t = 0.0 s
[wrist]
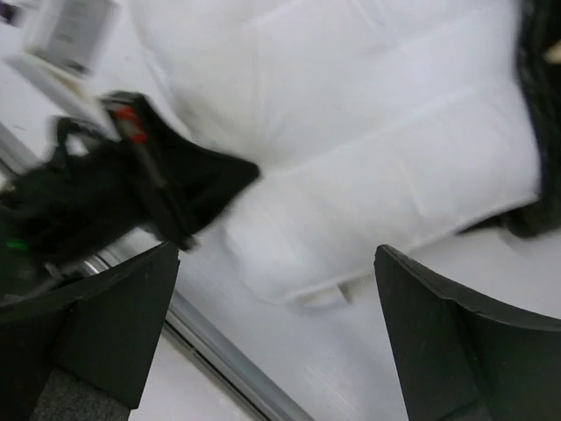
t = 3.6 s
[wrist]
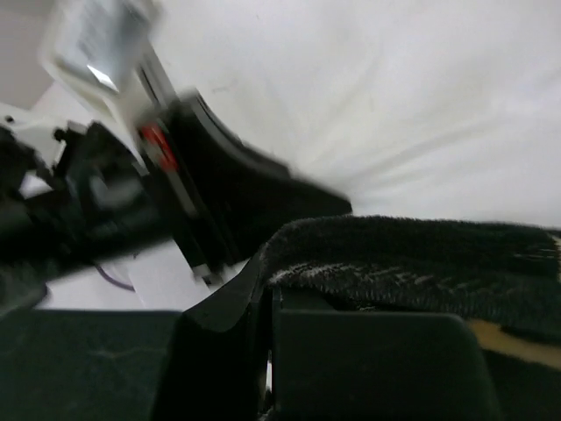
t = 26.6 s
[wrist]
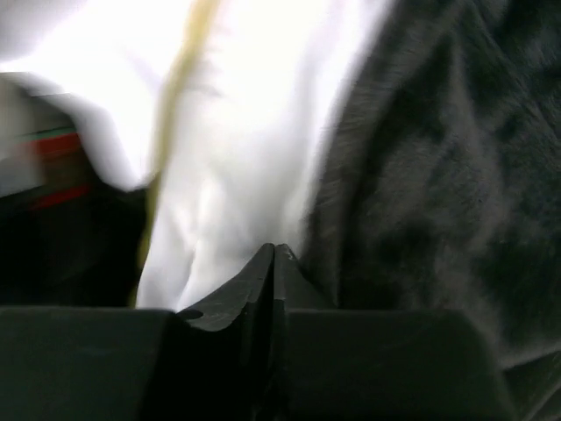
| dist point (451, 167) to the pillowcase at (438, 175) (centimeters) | 0.9 |
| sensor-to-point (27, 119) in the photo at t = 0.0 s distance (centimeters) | 41.0 |
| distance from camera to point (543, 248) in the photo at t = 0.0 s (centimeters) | 33.6 |
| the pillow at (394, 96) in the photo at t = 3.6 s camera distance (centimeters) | 37.5 |
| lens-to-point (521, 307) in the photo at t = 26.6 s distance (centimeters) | 17.7 |
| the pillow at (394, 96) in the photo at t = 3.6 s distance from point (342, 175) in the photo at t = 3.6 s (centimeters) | 10.3 |
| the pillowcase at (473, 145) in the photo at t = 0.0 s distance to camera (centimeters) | 25.7 |
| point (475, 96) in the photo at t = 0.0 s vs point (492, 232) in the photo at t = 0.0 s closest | point (475, 96) in the photo at t = 0.0 s |
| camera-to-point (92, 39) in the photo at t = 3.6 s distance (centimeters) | 13.8 |
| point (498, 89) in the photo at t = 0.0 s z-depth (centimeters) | 26.0 |
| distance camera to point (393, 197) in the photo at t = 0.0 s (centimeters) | 26.8 |
